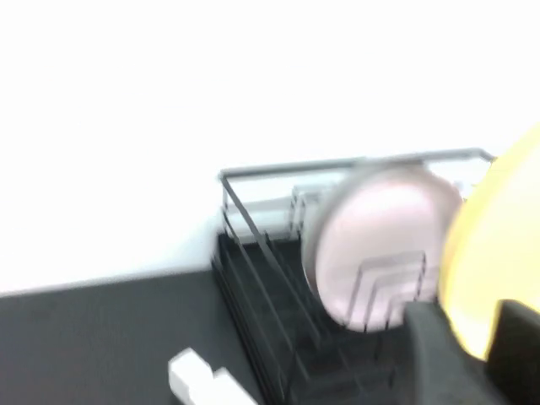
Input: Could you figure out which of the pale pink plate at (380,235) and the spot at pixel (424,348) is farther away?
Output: pale pink plate at (380,235)
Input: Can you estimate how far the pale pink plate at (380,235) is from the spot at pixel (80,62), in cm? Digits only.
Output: 36.9
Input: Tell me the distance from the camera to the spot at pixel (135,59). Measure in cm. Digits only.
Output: 55.0
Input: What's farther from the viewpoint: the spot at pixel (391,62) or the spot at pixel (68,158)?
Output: spot at pixel (391,62)
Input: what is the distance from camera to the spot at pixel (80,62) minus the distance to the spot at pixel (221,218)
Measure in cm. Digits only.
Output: -16.2
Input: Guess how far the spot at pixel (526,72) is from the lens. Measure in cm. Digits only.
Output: 77.2
